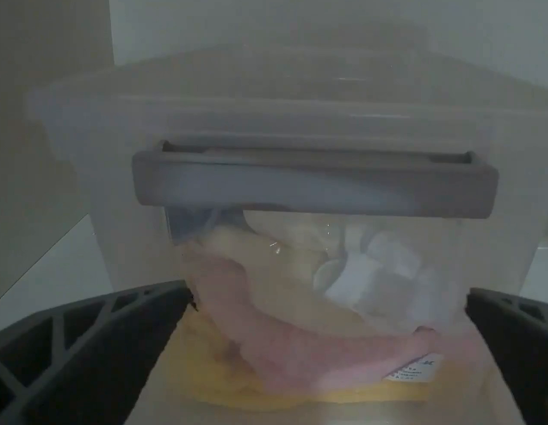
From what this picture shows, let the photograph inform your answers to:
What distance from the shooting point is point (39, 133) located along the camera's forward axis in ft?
1.590

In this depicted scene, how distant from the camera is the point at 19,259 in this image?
1.517 feet

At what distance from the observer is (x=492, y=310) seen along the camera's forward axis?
0.308 feet

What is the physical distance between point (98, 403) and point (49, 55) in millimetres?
519

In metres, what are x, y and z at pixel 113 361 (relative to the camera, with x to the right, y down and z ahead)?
(-0.032, 0.030, 0.087)

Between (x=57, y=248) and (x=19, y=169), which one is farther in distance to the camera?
(x=57, y=248)

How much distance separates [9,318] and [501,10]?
74.6 centimetres

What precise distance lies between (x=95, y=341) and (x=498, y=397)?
307 millimetres

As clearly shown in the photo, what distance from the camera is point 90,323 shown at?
92mm

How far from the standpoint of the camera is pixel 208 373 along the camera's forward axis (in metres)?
0.289

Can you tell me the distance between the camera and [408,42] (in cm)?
60.2

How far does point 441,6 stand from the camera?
1.882 feet

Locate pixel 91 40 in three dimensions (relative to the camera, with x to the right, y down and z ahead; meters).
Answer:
(-0.262, -0.238, 0.575)

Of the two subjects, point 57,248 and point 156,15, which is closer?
point 57,248

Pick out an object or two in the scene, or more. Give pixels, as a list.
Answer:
- storage bin (115,224)
- matt grey plastic latch (313,186)
- clothing (382,278)

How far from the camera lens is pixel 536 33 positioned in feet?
1.888

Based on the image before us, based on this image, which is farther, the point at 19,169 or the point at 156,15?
the point at 156,15

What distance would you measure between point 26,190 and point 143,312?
451 millimetres
